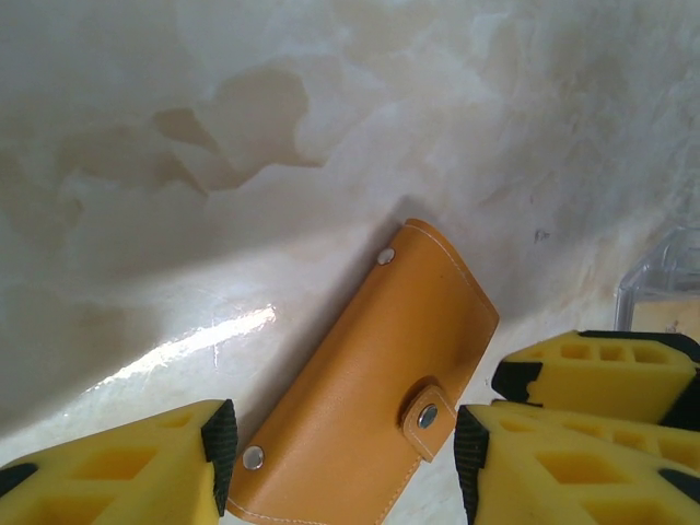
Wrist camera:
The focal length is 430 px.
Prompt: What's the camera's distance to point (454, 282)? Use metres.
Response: Its depth is about 0.152 metres.

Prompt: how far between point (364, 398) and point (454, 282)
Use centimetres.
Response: Best guess: 5.1 centimetres.

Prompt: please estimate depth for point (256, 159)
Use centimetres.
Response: 11.0 centimetres from the camera.

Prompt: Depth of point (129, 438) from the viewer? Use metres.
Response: Around 0.073 metres.

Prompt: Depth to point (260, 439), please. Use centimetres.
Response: 12.7 centimetres, roughly.

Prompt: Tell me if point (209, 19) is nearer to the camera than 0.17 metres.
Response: Yep

